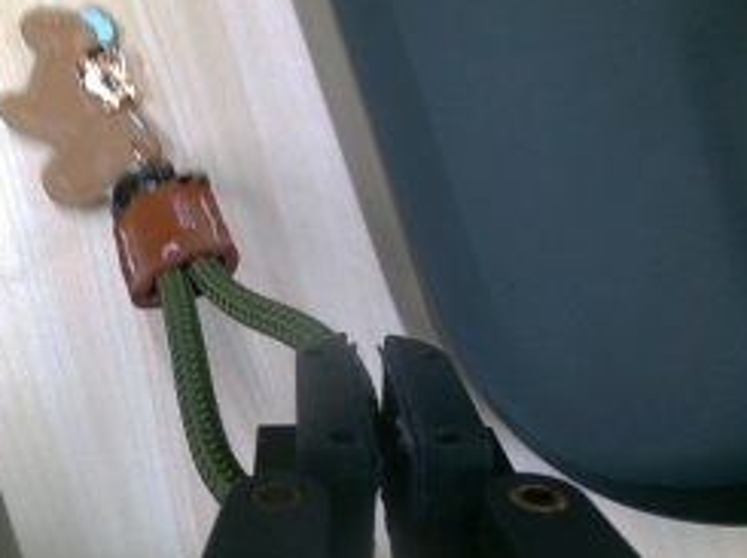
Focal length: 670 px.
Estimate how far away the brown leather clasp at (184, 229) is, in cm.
17.2
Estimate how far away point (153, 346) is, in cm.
19.7
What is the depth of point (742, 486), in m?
0.18
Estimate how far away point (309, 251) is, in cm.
19.2
